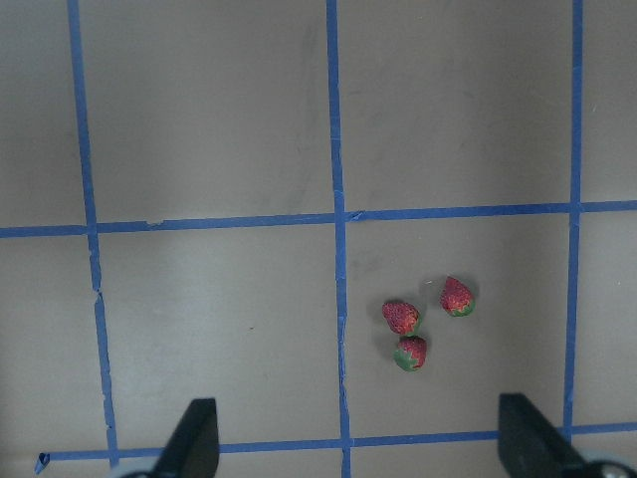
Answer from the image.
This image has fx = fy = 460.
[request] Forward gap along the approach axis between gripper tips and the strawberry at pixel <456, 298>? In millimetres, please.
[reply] 283 mm
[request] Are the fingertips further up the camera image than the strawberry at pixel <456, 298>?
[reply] no
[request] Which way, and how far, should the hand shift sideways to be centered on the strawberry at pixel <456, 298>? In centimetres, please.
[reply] right 11.6 cm
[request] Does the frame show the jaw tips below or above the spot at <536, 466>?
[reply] above
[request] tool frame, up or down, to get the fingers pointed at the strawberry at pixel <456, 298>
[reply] down
